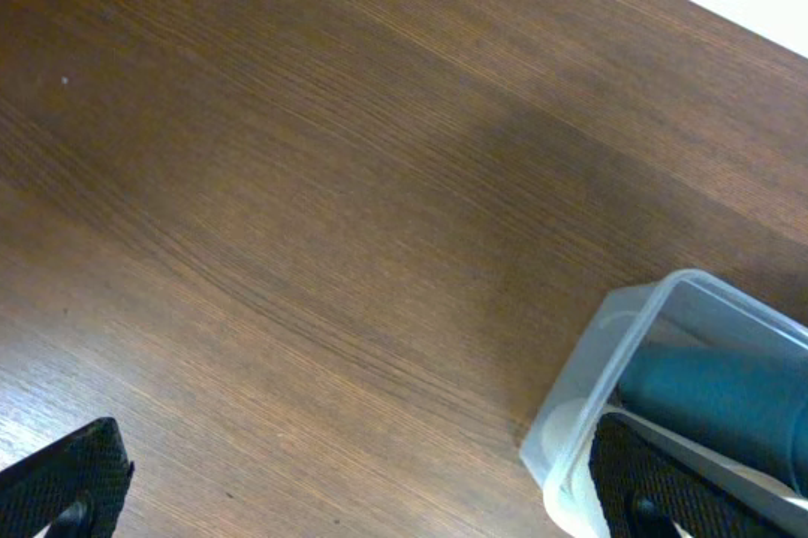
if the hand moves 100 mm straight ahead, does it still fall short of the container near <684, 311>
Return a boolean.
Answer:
true
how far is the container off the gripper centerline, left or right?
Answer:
right: 248 mm
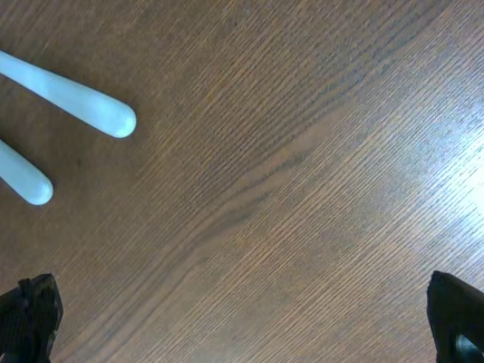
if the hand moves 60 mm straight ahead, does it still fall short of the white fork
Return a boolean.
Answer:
true
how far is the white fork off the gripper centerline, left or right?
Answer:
left: 85 mm
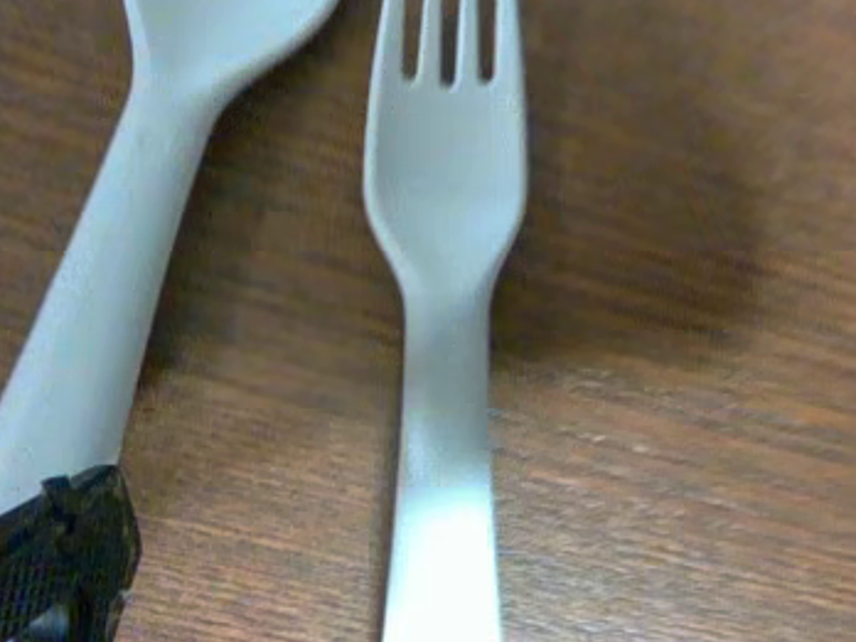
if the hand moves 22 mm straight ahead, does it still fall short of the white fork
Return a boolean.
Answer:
true
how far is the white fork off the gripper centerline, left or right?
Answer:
left: 12 mm
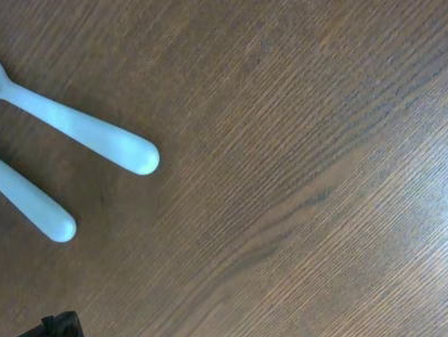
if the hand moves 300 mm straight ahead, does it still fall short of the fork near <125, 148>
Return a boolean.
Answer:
false
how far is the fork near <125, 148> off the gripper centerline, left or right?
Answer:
left: 83 mm
